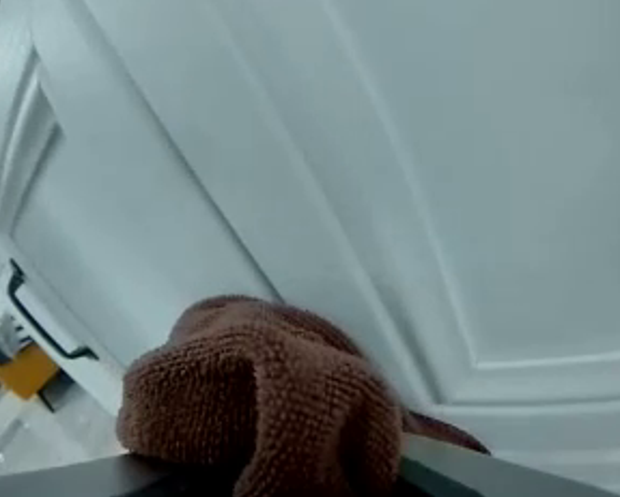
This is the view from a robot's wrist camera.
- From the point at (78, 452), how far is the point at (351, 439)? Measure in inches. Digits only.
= 65.5
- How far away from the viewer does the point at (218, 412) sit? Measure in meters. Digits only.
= 0.073
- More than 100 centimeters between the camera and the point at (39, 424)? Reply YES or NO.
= YES
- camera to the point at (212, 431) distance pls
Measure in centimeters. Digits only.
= 7.2
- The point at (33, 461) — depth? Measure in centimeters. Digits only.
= 112.4
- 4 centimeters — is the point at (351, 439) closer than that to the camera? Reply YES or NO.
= NO
